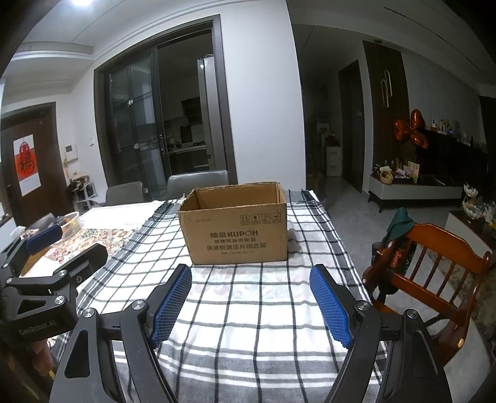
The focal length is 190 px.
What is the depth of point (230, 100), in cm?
135.4
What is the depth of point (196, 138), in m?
3.75
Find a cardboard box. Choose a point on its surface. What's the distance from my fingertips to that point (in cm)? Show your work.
Where the fingertips would meet: at (252, 266), depth ≈ 12.9 cm
Cardboard box: at (228, 224), depth ≈ 39.5 cm
Forward = object depth - fingertip depth = 39.5 - 12.9 = 26.6 cm
Right of the fingertips ≈ -4.8 cm
Down from the fingertips ≈ -1.4 cm
Total distance = √(forward² + right² + down²) = √(26.6² + (-4.8)² + (-1.4)²) = 27.1 cm
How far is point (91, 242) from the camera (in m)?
0.60
